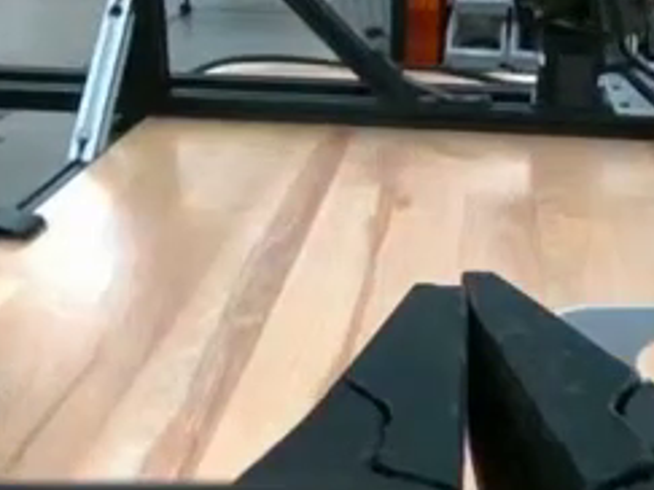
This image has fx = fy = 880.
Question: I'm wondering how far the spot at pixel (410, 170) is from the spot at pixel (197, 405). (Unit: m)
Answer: Approx. 0.293 meters

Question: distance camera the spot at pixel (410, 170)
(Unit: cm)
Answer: Approx. 63.1 centimeters

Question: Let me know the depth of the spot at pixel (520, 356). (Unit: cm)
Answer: Approx. 8.2 centimeters

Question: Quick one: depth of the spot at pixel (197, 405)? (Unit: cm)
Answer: Approx. 39.2 centimeters

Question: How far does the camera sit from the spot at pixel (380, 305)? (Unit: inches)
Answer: Approx. 18.3 inches

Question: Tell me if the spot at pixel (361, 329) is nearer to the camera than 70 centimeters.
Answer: Yes

